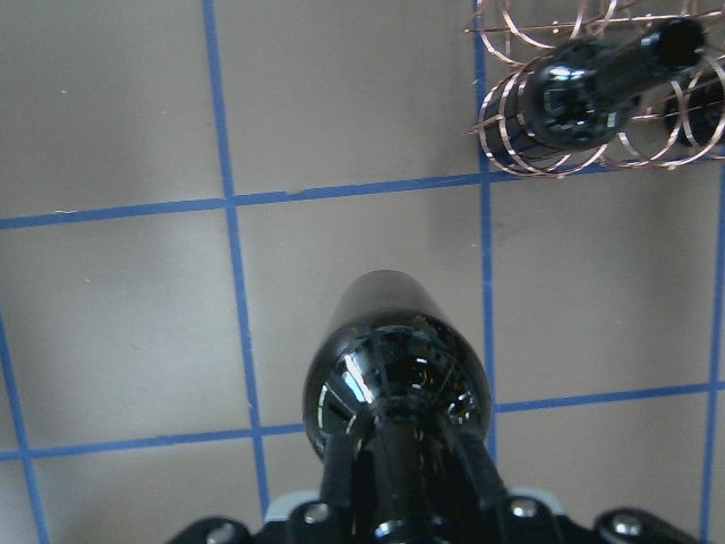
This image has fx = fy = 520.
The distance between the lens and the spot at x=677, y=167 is 506 mm.
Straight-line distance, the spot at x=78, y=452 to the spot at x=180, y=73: 397 mm.
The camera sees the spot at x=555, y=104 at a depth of 328 mm.
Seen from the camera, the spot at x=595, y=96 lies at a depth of 310 mm.
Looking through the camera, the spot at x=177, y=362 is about 526 mm away.
